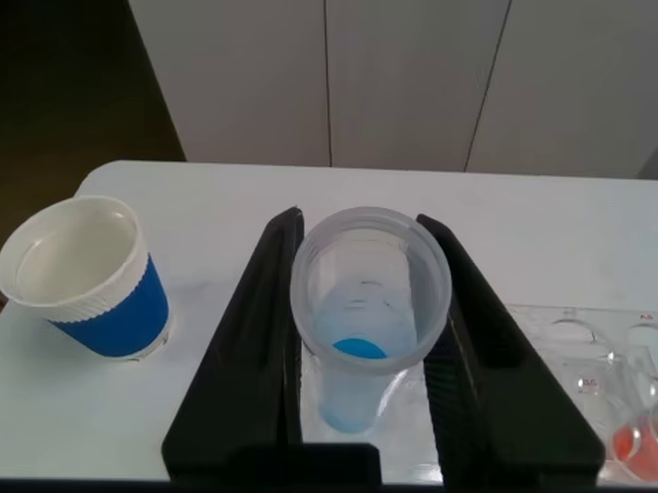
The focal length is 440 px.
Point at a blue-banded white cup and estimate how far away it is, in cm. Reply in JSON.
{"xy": [88, 280], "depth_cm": 24.9}
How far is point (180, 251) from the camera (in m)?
0.350
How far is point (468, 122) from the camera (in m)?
1.189
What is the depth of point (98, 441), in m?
0.266
